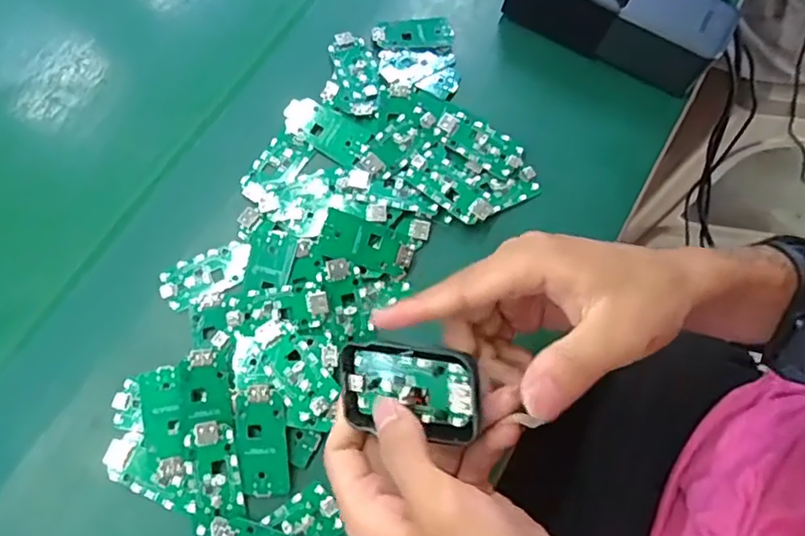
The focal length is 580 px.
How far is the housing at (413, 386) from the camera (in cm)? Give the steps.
Edges: (339, 385), (480, 402)
Real size ≈ 6.7 cm
Size in the image = √((480 − 339)² + (402 − 385)²) = 142 px
Depth = focal length × real size / size in the image = 580 × 6.7 / 142 = 27.4 cm
